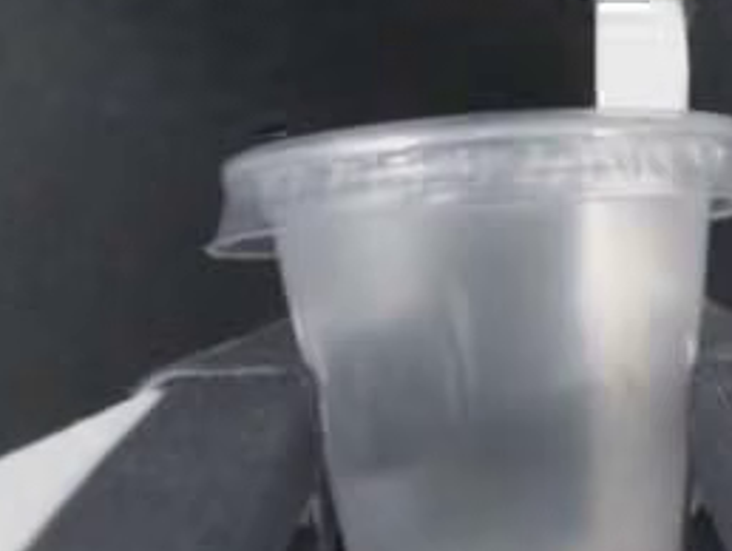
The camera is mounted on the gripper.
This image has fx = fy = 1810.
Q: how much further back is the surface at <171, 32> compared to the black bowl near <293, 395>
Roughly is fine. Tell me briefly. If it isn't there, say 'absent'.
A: absent
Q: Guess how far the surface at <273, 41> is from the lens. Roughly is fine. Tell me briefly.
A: Along the camera's viewing axis, the surface at <273, 41> is 18 cm out.
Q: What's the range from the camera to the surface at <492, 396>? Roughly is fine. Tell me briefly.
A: The surface at <492, 396> is at a depth of 11 cm.
